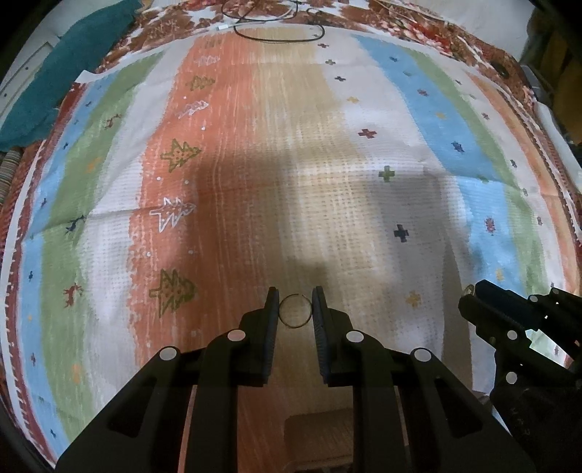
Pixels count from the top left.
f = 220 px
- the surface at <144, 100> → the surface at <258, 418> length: 0.395 metres
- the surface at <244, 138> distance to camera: 0.201 metres
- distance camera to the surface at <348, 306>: 0.161 metres
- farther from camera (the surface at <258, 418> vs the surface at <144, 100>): The surface at <144, 100>
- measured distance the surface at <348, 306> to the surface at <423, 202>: 0.123 metres
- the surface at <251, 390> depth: 0.132 metres
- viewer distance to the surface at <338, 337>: 0.083 metres
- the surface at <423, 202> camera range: 0.187 metres
